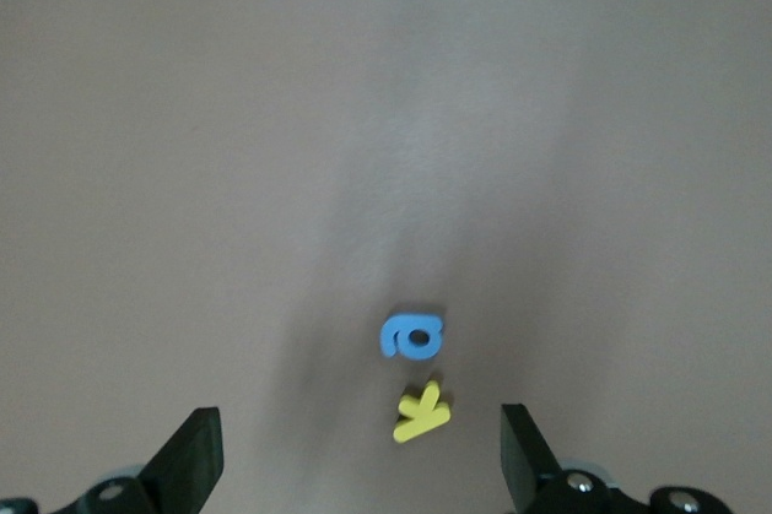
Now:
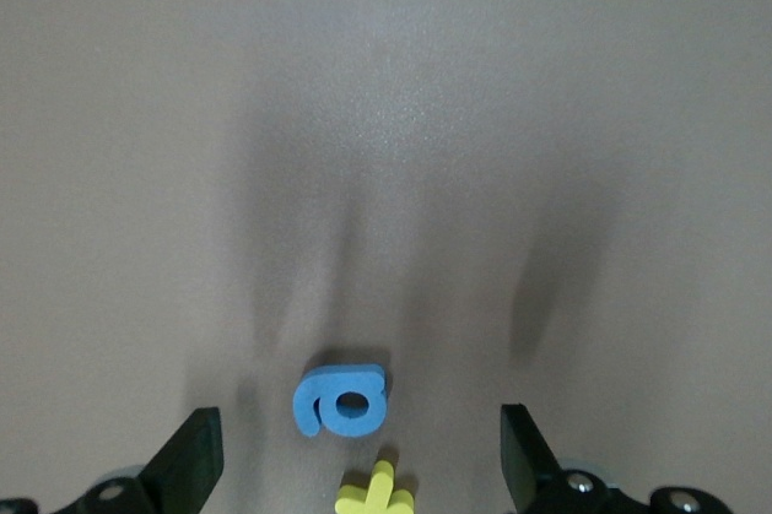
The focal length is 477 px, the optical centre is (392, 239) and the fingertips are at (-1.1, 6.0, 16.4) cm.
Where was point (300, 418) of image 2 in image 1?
[383, 344]
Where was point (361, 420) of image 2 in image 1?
[423, 348]
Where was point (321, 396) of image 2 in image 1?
[399, 330]
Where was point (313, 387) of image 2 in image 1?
[395, 324]
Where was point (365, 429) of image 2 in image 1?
[425, 355]
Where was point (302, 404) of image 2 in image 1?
[386, 334]
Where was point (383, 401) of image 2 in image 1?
[439, 338]
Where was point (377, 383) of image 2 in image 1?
[437, 325]
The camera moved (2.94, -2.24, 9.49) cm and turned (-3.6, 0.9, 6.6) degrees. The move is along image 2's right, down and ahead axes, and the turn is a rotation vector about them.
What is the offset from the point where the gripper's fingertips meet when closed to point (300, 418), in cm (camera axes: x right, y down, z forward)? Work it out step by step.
Match in image 1: (383, 344)
Lens distortion: small
With the camera's turn undone = (383, 344) rotated by (3.6, -0.9, -6.6) degrees = (386, 314)
Disparity in y = 314 - 418 = -104 px
Pixels from centre = 314 - 239 = 75 px
Depth = (focal length × move down - pixels from centre × move ahead) / disparity = (477 × (-2.24) - 75 × 9.49) / (-104) = (-1068.48 - 711.75) / (-104) = -1780.23 / (-104) = 17.1 cm
Right of the camera = (x - centre x) × depth / focal length = (300 - 392) × 17.1 / 477 = -3.3 cm
Down from the camera = (y - centre y) × depth / focal length = (418 - 239) × 17.1 / 477 = 6.4 cm
From the fingertips = (right, down, depth) - fingertips = (-3.3, 6.4, 17.1) - (-1.1, 6.0, 16.4) = (-2.2, 0.4, 0.7) cm
Would the fingertips close on that exact spot? maybe
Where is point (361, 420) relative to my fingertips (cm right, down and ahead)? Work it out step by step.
Match in image 1: (423, 348)
Lens distortion: small
With the camera's turn undone = (423, 348) rotated by (3.6, -0.9, -6.6) degrees = (426, 313)
Disparity in y = 313 - 420 = -107 px
Pixels from centre = 313 - 239 = 74 px
Depth = (focal length × move down - pixels from centre × move ahead) / disparity = (477 × (-2.24) - 74 × 9.49) / (-107) = (-1068.48 - 702.26) / (-107) = -1770.74 / (-107) = 16.5 cm
Right of the camera = (x - centre x) × depth / focal length = (361 - 392) × 16.5 / 477 = -1.1 cm
Down from the camera = (y - centre y) × depth / focal length = (420 - 239) × 16.5 / 477 = 6.3 cm
From the fingertips = (right, down, depth) - fingertips = (-1.1, 6.3, 16.5) - (-1.1, 6.0, 16.4) = (0.0, 0.3, 0.1) cm
Would the fingertips close on that exact spot? yes
